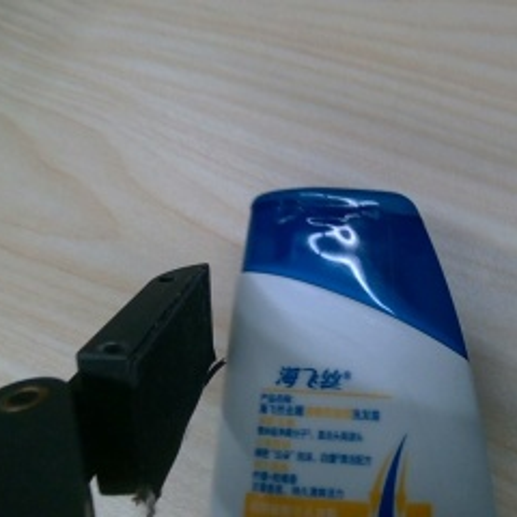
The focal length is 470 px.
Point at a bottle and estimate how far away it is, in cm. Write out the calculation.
Location: (352, 367)
Endpoints: (229, 352), (466, 352)
Apparent size = 466 - 229 = 237 px
Physical size ~ 4.8 cm
Depth = focal length * physical size / apparent size = 470 * 4.8 / 237 = 9.5 cm
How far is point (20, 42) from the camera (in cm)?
17.1
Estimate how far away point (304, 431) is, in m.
0.087
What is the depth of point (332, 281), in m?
0.096
